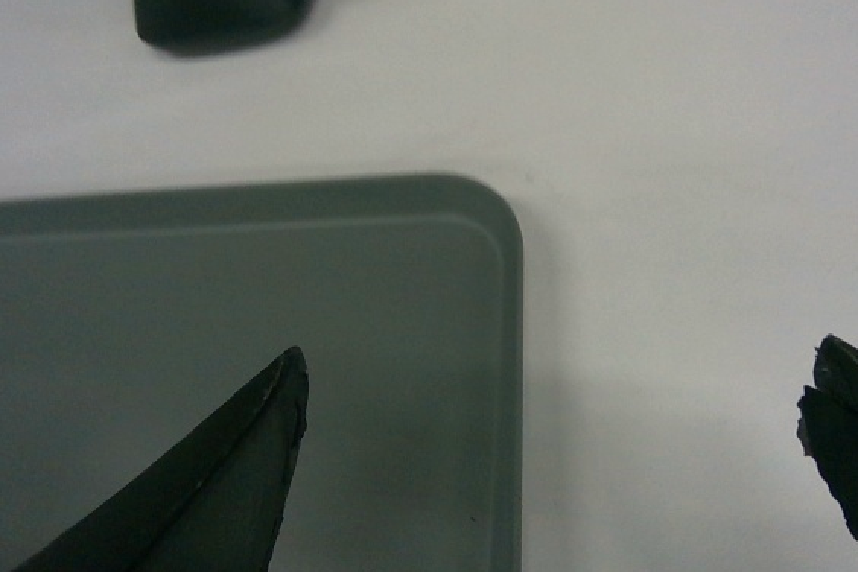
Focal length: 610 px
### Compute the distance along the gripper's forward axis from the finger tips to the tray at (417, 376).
0.07 meters

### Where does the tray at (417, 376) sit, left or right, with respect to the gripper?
left

